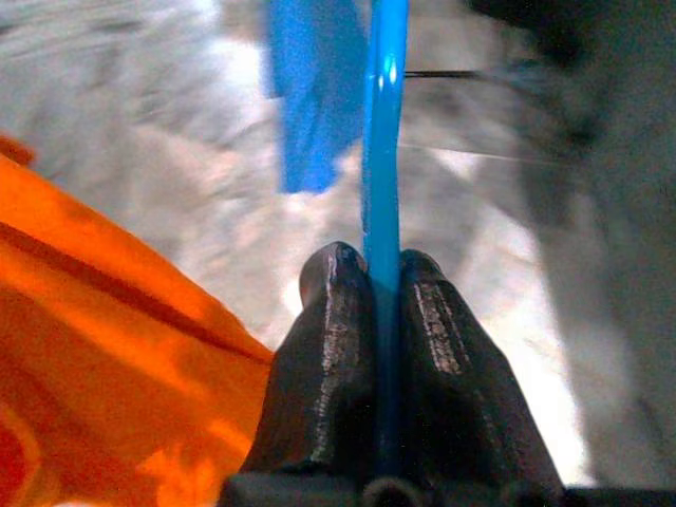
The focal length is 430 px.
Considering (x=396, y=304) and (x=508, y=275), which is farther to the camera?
(x=508, y=275)

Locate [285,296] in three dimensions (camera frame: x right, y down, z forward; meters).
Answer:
(-0.106, 0.099, 0.850)

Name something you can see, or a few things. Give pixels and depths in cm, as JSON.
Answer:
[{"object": "thin blue bar", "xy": [382, 136], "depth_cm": 9.3}]

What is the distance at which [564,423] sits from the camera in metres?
0.720

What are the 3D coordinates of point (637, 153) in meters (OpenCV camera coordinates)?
(0.528, -0.164, 0.757)

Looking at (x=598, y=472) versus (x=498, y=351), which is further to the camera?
(x=598, y=472)

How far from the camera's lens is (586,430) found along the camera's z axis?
715mm

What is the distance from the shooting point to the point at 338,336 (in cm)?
6.4

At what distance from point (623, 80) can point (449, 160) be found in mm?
360

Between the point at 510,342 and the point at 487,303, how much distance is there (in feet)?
0.269

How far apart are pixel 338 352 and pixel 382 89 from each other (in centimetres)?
5.5

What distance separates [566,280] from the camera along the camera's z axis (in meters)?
0.839

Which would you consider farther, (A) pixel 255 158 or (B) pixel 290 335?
(A) pixel 255 158

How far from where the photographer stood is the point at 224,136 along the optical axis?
43.49 inches

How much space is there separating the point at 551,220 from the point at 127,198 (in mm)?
956

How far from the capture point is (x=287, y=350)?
68mm

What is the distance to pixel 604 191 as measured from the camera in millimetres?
842

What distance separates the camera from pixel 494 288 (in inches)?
32.83
